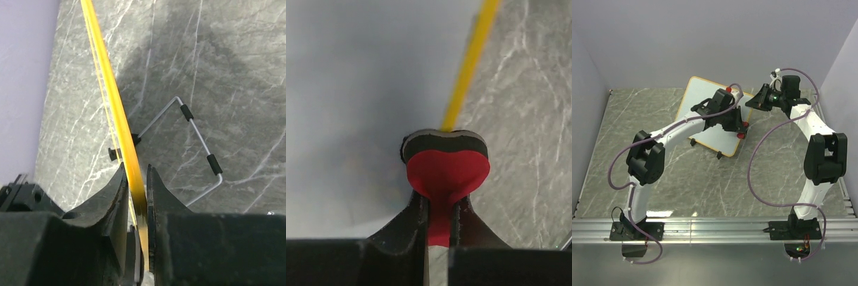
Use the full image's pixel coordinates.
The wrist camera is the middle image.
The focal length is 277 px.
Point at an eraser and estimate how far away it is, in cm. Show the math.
Position in the image: (446, 165)
Endpoints: (418, 193), (489, 172)
Size in the image = sqrt((489 - 418)**2 + (193 - 172)**2) = 74 px
Physical size ~ 3.2 cm
Distance = focal length * physical size / size in the image = 277 * 3.2 / 74 = 12.0 cm
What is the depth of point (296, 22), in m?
0.213
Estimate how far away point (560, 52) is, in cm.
39.2
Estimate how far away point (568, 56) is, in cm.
40.5
